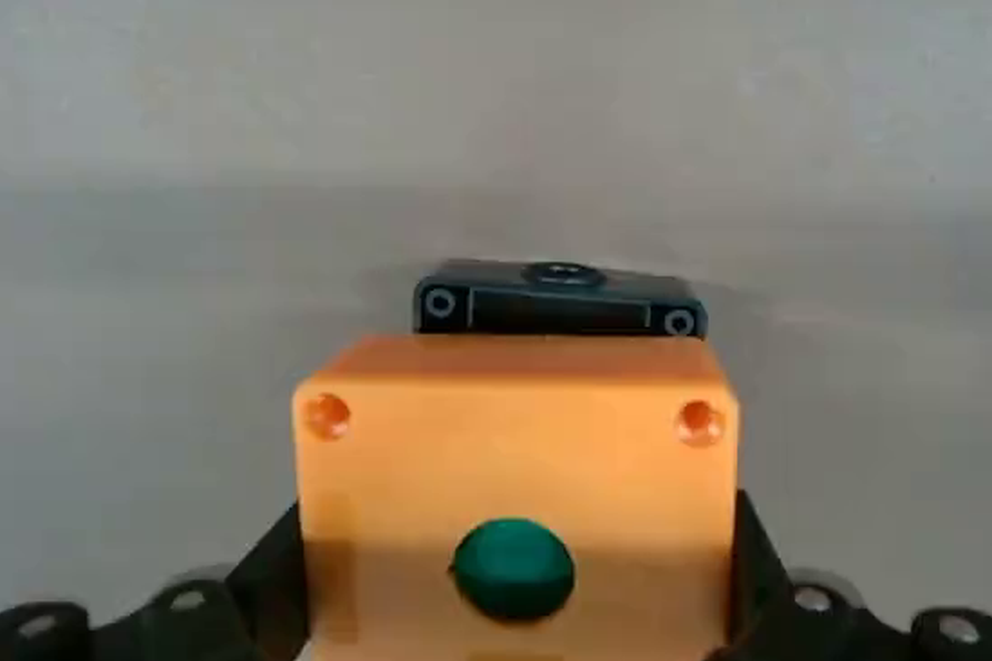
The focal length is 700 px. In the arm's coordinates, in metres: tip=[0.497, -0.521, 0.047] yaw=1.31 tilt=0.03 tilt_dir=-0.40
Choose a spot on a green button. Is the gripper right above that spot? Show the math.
Green button: pixel (514, 569)
Where the gripper would land: (529, 506)
Gap right in the image: about 0.000 m
Gap up in the image: about 0.003 m
Image right, in the arm's axes = (cos(yaw), sin(yaw)) = (cos(1.31), sin(1.31)) = (0.258, 0.966)
Image up, in the arm's axes = (-sin(yaw), cos(yaw)) = (-0.966, 0.258)
Move = gap right * image right + gap up * image up = 0.000 * (0.258, 0.966) + 0.003 * (-0.966, 0.258) = (-0.003, 0.001) m
New position = tip + move = (0.497, -0.521) + (-0.003, 0.001) = (0.494, -0.520) m
Distance to move = sqrt((-0.003)^2 + 0.001^2) = 0.003 m
Lined up (within 0.02 m)? 0.003 < 0.02, so yes
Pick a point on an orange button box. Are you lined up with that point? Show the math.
Orange button box: pixel (510, 448)
Where the gripper would land: (529, 506)
Gap right in the image: about -0.001 m
Gap up in the image: about 0.026 m
Image right, in the arm's axes = (cos(yaw), sin(yaw)) = (cos(1.31), sin(1.31)) = (0.258, 0.966)
Image up, in the arm's axes = (-sin(yaw), cos(yaw)) = (-0.966, 0.258)
Move = gap right * image right + gap up * image up = -0.001 * (0.258, 0.966) + 0.026 * (-0.966, 0.258) = (-0.025, 0.006) m
New position = tip + move = (0.497, -0.521) + (-0.025, 0.006) = (0.472, -0.515) m
Distance to move = sqrt((-0.025)^2 + 0.006^2) = 0.026 m
Lined up (within 0.02 m)? 0.026 >= 0.02, so no
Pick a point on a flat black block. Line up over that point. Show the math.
Flat black block: pixel (562, 300)
Where the gripper would land: (529, 506)
Gap right in the image: about 0.008 m
Gap up in the image: about 0.044 m
Image right, in the arm's axes = (cos(yaw), sin(yaw)) = (cos(1.31), sin(1.31)) = (0.258, 0.966)
Image up, in the arm's axes = (-sin(yaw), cos(yaw)) = (-0.966, 0.258)
Move = gap right * image right + gap up * image up = 0.008 * (0.258, 0.966) + 0.044 * (-0.966, 0.258) = (-0.040, 0.019) m
New position = tip + move = (0.497, -0.521) + (-0.040, 0.019) = (0.457, -0.502) m
Distance to move = sqrt((-0.040)^2 + 0.019^2) = 0.044 m
Lined up before the move (within 0.02 m)? 0.044 >= 0.02, so no
